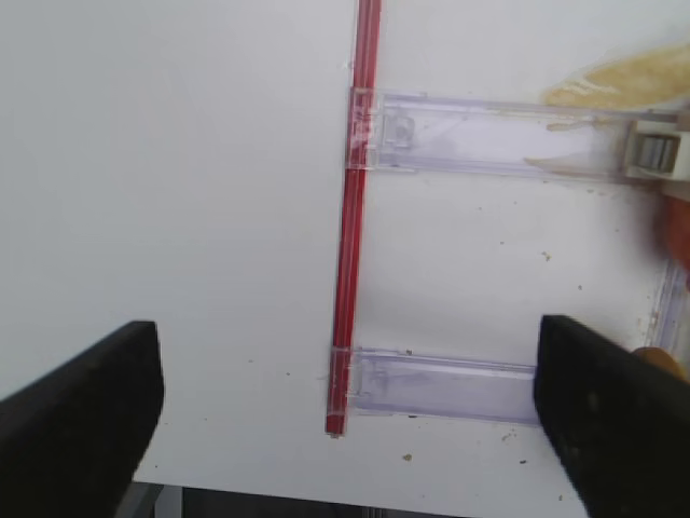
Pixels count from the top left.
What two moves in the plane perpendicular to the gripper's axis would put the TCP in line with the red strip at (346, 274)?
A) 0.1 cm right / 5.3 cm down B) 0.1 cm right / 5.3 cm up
A)
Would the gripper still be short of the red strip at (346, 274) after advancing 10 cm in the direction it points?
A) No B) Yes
B)
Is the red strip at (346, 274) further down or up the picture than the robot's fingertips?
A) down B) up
B)
